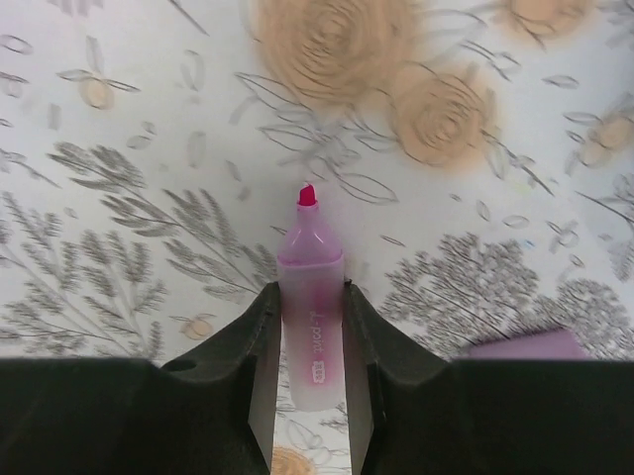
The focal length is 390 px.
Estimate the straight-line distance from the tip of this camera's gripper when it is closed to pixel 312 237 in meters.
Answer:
0.03

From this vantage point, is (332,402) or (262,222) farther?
(332,402)

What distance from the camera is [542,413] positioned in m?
0.03

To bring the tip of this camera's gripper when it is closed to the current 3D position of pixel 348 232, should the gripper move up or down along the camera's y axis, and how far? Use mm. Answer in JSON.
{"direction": "up", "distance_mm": 23}

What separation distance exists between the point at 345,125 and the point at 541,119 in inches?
2.31

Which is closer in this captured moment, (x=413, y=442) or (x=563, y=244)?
(x=413, y=442)

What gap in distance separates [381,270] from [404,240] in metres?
0.01

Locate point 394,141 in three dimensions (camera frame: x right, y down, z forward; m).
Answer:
(0.024, -0.032, 0.122)

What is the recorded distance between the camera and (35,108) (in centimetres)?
12.6

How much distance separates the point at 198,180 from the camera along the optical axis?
13.5 cm

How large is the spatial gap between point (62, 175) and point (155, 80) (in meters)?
0.05

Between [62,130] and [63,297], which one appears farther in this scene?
[63,297]

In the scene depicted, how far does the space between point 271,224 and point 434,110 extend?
0.216 ft

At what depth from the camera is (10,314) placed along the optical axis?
0.575 feet

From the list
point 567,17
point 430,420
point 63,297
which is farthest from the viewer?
point 63,297

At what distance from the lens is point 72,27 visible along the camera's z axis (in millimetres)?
113

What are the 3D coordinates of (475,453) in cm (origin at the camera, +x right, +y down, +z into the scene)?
(1.3, 1.7, 3.2)

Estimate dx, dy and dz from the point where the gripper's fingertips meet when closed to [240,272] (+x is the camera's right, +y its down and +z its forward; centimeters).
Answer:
(-2.9, -0.7, 0.4)

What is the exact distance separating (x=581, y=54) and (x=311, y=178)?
0.276ft

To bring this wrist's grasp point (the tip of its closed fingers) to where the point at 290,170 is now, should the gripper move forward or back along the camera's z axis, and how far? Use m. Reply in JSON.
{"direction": "back", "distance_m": 0.019}

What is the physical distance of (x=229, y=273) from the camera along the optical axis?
0.15m

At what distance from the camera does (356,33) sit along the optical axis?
4.25 inches

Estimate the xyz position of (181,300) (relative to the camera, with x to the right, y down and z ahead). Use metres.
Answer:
(-0.057, 0.025, 0.163)

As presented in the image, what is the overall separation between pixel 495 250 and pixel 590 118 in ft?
0.16

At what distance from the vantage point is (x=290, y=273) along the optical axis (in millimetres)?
132

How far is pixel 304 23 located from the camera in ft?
0.35

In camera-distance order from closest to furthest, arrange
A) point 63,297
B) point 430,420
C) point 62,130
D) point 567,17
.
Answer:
1. point 430,420
2. point 567,17
3. point 62,130
4. point 63,297
